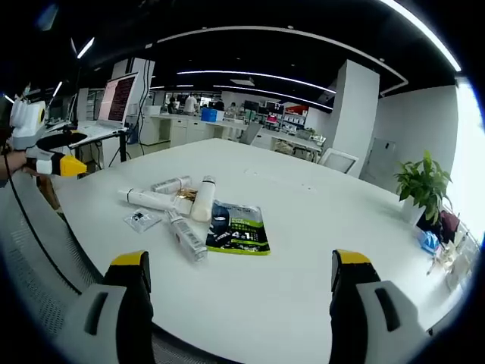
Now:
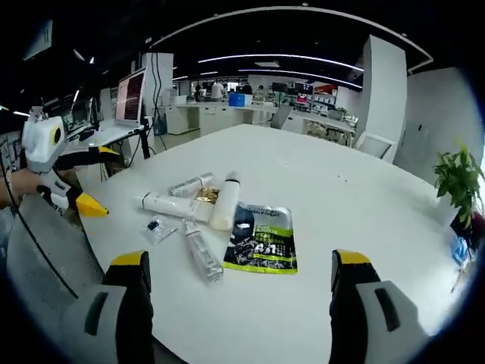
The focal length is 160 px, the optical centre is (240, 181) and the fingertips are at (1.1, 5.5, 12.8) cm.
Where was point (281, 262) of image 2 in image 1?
[255, 246]
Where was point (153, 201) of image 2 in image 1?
[137, 195]
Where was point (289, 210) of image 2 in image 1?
[259, 208]
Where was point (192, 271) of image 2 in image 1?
[177, 253]
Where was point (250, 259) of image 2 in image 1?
[228, 244]
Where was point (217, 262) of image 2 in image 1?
[202, 243]
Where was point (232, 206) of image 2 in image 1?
[211, 200]
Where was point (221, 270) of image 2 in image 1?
[206, 250]
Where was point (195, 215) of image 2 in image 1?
[176, 208]
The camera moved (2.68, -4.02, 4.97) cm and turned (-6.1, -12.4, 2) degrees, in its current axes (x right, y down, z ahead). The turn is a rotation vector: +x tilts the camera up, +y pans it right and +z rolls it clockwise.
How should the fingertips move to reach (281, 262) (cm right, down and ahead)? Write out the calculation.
Same point in image 1: (255, 246)
Lens distortion: too large to triangulate
Depth ≈ 22.2 cm
Right of the camera ≈ 6.4 cm
Down from the camera ≈ 12.7 cm
Offset = (right, down, depth) - fingertips = (6.4, 12.7, 22.2) - (1.1, 5.5, 12.8) = (5.3, 7.2, 9.4) cm
Is that point where the fingertips would close? no
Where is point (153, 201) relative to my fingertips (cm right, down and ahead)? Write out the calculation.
Same point in image 1: (137, 195)
Lens distortion: too large to triangulate
Depth ≈ 30.0 cm
Right of the camera ≈ -18.5 cm
Down from the camera ≈ 4.1 cm
Offset = (right, down, depth) - fingertips = (-18.5, 4.1, 30.0) - (1.1, 5.5, 12.8) = (-19.6, -1.4, 17.2) cm
Is that point where the fingertips would close? no
